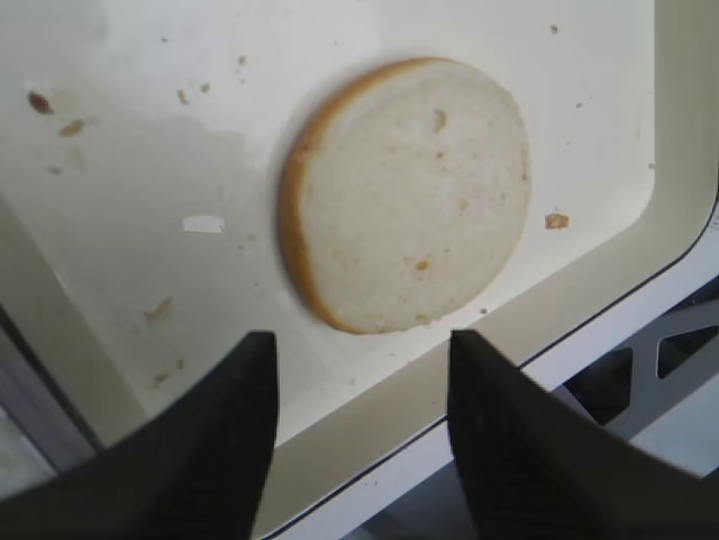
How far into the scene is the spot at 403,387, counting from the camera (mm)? approximately 215 millimeters
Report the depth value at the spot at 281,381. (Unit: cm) approximately 19.5 centimeters
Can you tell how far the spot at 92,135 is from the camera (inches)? approximately 5.5 inches
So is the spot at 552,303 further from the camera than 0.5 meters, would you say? no
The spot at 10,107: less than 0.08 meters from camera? no
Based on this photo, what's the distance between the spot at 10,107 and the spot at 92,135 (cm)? approximately 1.8 centimeters
